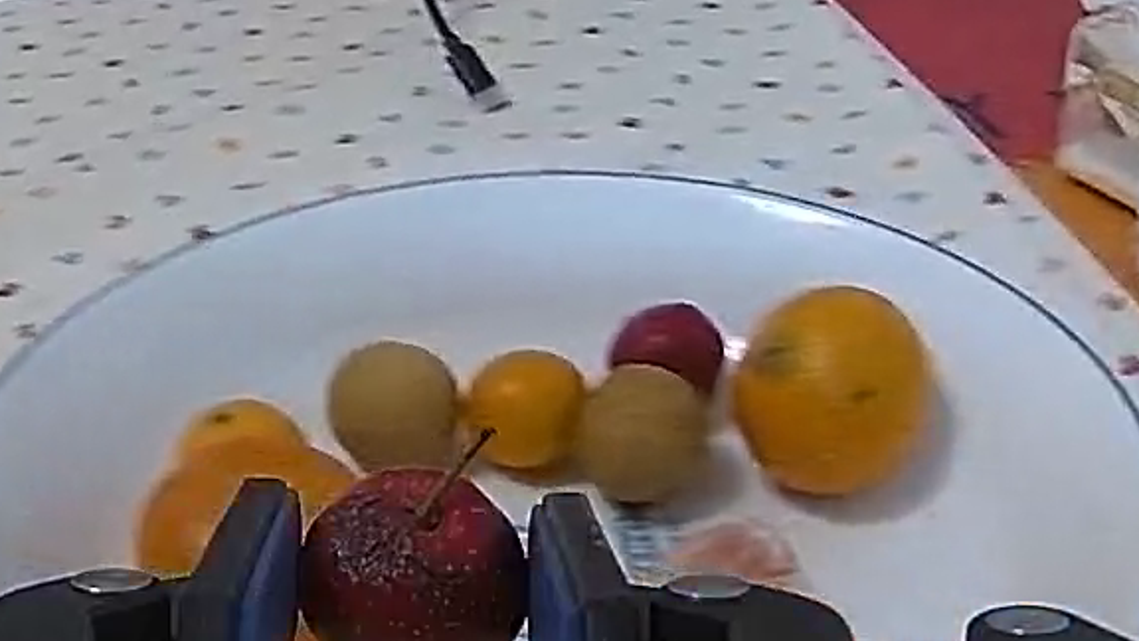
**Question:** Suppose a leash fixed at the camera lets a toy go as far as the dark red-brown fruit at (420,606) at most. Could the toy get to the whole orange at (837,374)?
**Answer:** no

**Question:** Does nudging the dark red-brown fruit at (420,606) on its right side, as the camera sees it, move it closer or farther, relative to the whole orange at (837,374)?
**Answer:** farther

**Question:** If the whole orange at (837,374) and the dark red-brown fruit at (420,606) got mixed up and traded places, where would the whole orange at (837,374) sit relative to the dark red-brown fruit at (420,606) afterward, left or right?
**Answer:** left

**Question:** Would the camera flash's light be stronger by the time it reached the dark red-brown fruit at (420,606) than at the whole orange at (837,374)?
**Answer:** yes

